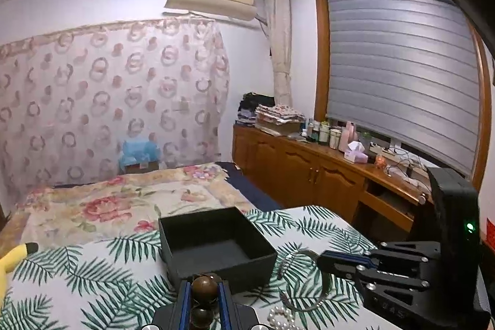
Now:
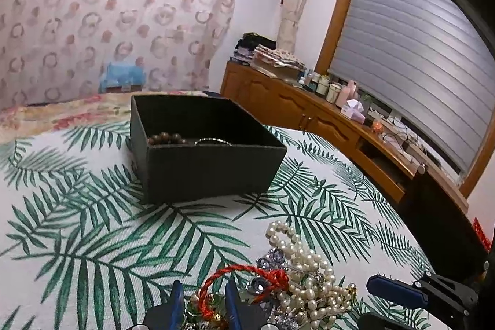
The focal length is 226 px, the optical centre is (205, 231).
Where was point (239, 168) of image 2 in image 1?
[243, 276]
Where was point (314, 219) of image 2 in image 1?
[307, 297]
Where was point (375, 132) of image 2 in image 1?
[379, 168]
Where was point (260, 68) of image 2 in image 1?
[264, 128]
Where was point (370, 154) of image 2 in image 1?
[377, 192]
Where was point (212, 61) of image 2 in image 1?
[219, 127]
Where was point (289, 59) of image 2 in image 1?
[288, 113]
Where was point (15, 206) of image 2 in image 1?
[83, 309]
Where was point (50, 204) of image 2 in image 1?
[112, 309]
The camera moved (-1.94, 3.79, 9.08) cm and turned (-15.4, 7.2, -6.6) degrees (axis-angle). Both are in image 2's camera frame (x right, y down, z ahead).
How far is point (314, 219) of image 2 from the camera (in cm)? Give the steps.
Match in image 1: (307, 297)
Lens distortion: too large to triangulate
Depth by eye: about 22.4 cm
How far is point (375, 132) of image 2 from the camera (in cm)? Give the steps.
Match in image 1: (379, 168)
Lens distortion: too large to triangulate
Depth by eye: about 104.3 cm
